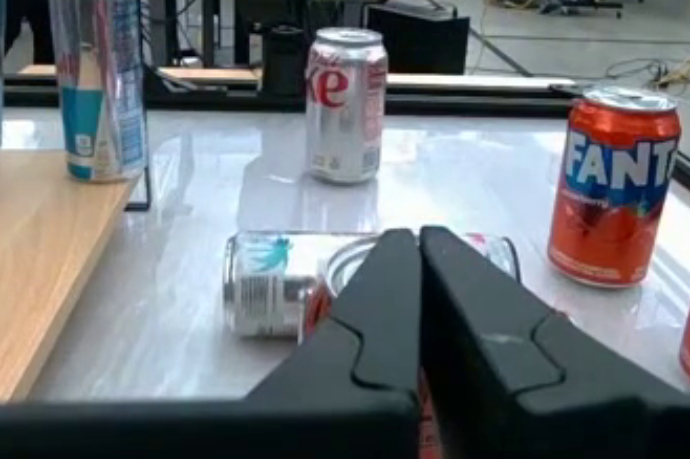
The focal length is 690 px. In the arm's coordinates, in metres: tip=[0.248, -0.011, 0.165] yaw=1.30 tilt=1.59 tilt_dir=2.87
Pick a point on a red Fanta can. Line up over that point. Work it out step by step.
Red Fanta can: at (626, 118)
Spot straight below the gripper: below the picture
Gap right in the picture ≈ 0.159 m
Gap up in the picture ≈ 0.298 m
Picture right, in the arm's axes = (cos(yaw), sin(yaw)) = (cos(1.30), sin(1.30)) = (0.267, 0.964)
Picture up, in the arm's axes = (-sin(yaw), cos(yaw)) = (-0.964, 0.267)
Move = gap right · picture right + gap up · picture up = 0.159 · (0.267, 0.964) + 0.298 · (-0.964, 0.267) = (-0.245, 0.233) m
Goal = tip + move = (0.248, -0.011) + (-0.245, 0.233) = (0.003, 0.222) m
Distance to move = √((-0.245)² + 0.233²) = 0.338 m
Already lined up (within 0.02 m)? 0.338 ≥ 0.02, so no
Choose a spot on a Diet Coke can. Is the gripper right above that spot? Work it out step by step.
Diet Coke can: at (345, 63)
Spot straight below the gripper: below the picture
Gap right in the picture ≈ -0.010 m
Gap up in the picture ≈ 0.435 m
Picture right, in the arm's axes = (cos(yaw), sin(yaw)) = (cos(1.30), sin(1.30)) = (0.267, 0.964)
Picture up, in the arm's axes = (-sin(yaw), cos(yaw)) = (-0.964, 0.267)
Move = gap right · picture right + gap up · picture up = -0.010 · (0.267, 0.964) + 0.435 · (-0.964, 0.267) = (-0.422, 0.107) m
Goal = tip + move = (0.248, -0.011) + (-0.422, 0.107) = (-0.174, 0.096) m
Distance to move = √((-0.422)² + 0.107²) = 0.435 m
Lined up (within 0.02 m)? 0.435 ≥ 0.02, so no
